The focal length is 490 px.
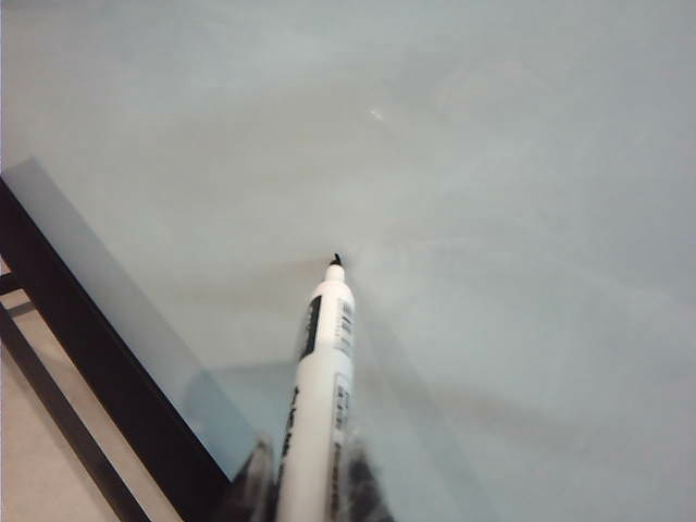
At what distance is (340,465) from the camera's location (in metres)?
0.094
